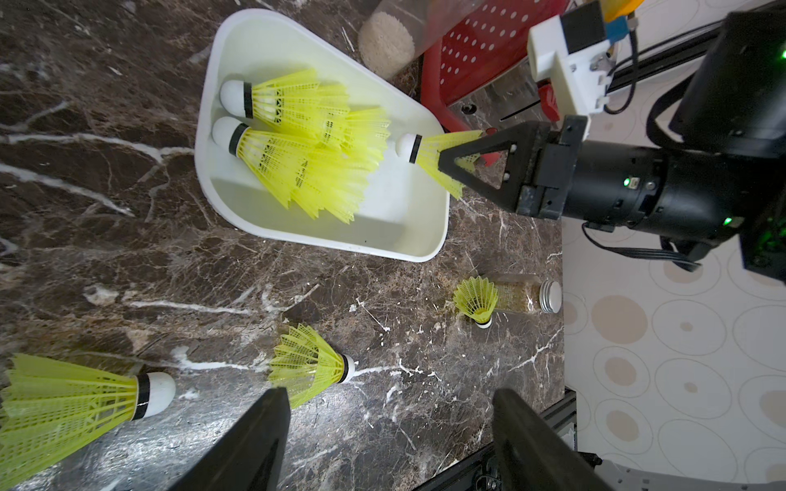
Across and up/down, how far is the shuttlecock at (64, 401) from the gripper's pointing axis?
Move 17.5 centimeters to the left and 4.9 centimeters down.
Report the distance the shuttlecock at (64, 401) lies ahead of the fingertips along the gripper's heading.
About 3.4 centimeters.
